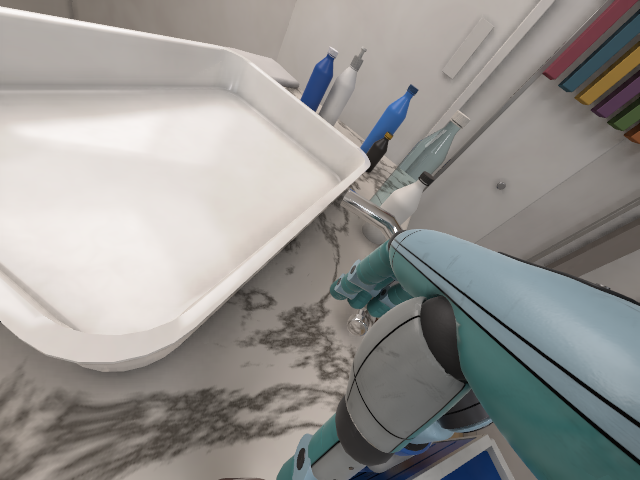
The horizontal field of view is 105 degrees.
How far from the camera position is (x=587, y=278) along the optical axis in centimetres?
123.4

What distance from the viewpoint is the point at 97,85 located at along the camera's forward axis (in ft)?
1.408

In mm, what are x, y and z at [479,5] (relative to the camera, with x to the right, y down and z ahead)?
(612, -900, 951)

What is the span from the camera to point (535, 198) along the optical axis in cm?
116.4

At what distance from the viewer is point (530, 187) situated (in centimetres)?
115.3

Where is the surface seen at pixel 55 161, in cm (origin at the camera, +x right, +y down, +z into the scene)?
(-33.5, -9.9, 31.3)

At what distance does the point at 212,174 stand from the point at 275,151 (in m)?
0.200

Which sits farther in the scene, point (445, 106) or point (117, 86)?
point (445, 106)

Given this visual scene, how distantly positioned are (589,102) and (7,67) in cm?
150.5

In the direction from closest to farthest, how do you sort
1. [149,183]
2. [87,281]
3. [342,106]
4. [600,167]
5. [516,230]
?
[87,281], [149,183], [342,106], [600,167], [516,230]

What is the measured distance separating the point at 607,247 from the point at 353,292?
5.016ft

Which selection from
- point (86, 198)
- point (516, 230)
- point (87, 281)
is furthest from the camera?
point (516, 230)

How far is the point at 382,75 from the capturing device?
1189mm

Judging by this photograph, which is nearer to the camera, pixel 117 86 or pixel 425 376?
pixel 425 376

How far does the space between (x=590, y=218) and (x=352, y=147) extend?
125.1cm

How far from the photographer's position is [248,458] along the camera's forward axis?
9.13 inches

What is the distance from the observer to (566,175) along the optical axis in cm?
107.9

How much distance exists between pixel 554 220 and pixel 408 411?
5.092ft

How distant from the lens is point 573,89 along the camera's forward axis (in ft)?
2.889

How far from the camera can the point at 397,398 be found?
3.17 inches

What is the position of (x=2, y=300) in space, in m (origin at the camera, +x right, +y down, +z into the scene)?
(-0.192, 0.037, 0.150)

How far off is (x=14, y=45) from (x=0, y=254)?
1.010 feet

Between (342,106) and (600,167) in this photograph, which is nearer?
(342,106)
